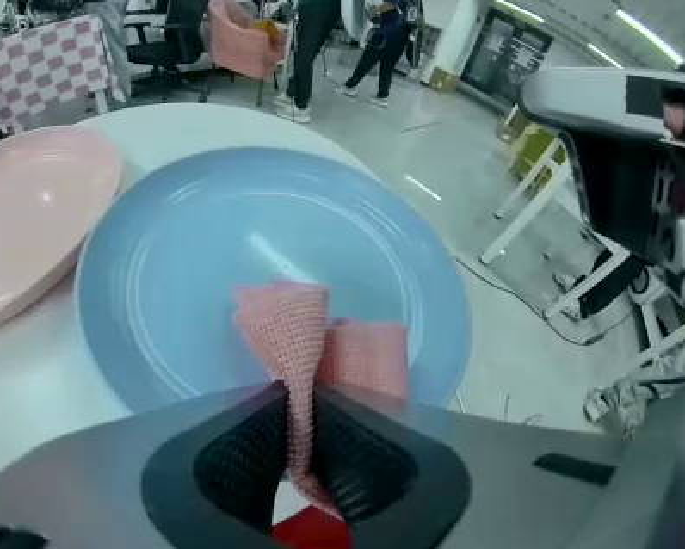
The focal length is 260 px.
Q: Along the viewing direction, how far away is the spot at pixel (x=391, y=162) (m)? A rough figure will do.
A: 1.84 m.
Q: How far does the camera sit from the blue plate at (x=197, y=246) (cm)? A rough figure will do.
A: 18 cm.
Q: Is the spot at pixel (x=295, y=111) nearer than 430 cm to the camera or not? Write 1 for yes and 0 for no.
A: 1
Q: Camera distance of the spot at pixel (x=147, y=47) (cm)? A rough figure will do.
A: 110 cm.
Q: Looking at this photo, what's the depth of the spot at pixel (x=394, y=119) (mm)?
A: 2462 mm.
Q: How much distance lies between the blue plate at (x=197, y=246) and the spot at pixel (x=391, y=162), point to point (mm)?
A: 1907 mm.
